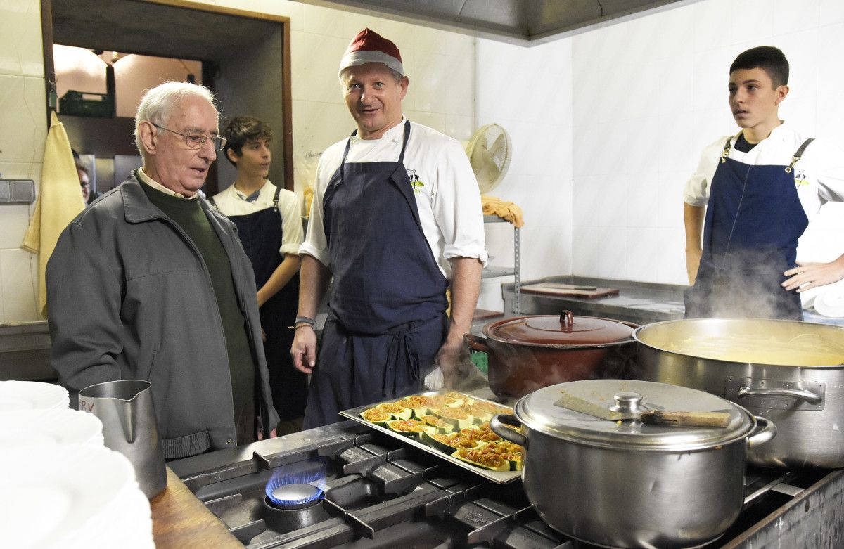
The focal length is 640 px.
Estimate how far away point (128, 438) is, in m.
0.858
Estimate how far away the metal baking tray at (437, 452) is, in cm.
109.8
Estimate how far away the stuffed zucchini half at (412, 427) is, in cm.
123.1
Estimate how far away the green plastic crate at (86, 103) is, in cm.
404.7
